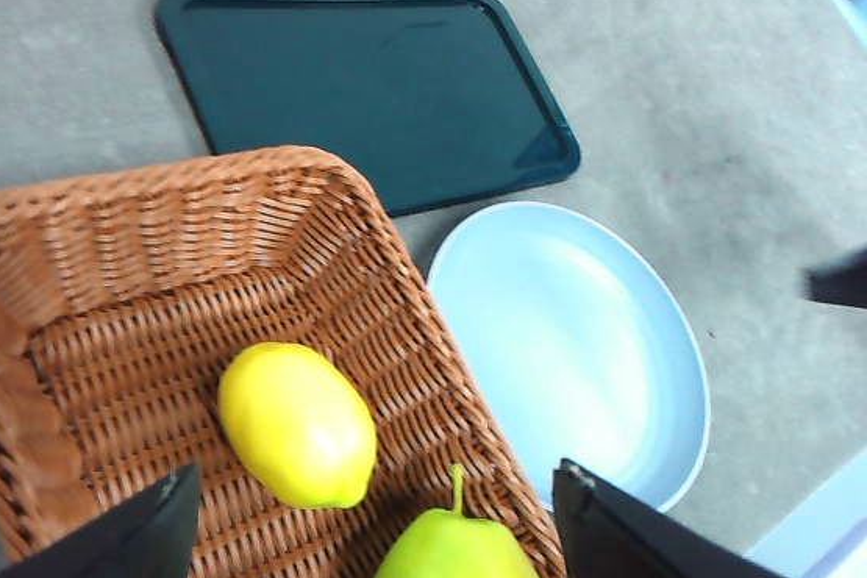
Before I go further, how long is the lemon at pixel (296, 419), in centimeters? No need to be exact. 8 cm
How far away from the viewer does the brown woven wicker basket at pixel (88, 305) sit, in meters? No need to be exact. 0.32 m
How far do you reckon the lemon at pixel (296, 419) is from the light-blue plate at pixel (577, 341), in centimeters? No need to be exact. 24 cm
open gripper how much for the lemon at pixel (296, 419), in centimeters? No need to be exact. 5 cm
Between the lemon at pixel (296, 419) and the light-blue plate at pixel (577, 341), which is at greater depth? the light-blue plate
